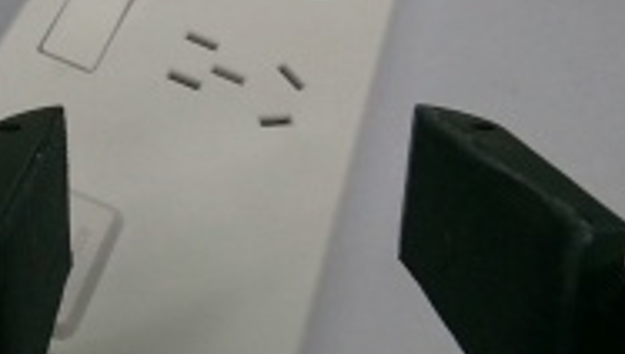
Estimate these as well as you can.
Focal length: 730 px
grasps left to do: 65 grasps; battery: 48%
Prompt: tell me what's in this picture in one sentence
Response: two dark gripper fingers are held over a white power strip with five slots, lying on a plain pale surface.

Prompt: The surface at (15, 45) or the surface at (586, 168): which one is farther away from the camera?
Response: the surface at (586, 168)

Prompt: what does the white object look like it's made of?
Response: smooth hard plastic

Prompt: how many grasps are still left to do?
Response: 65 grasps

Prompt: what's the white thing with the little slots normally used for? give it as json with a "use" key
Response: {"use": "plugging in electrical devices to give them power"}

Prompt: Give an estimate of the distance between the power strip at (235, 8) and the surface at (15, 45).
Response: 0.055 m

